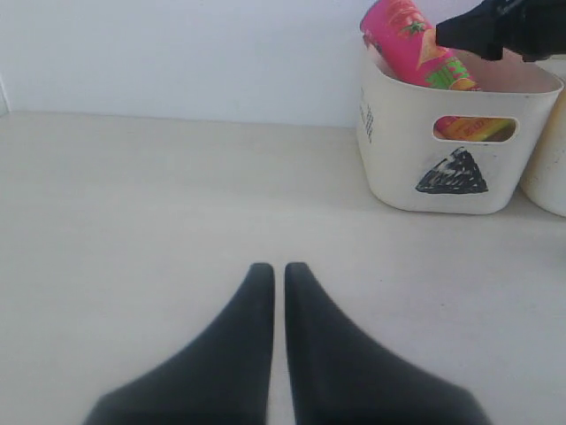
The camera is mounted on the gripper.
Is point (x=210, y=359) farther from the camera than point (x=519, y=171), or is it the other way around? I think point (x=519, y=171).
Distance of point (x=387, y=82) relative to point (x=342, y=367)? My estimate is 383 mm.
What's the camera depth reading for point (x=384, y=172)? Looks like 450 mm.
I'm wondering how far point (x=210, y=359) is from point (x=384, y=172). Looks like 402 mm.
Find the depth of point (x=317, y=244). It's 420 mm away.
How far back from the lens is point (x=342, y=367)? Estimated at 64 mm.
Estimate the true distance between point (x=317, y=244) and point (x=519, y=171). Estimated: 218 mm.
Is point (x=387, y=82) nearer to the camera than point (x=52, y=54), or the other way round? Point (x=387, y=82) is nearer.
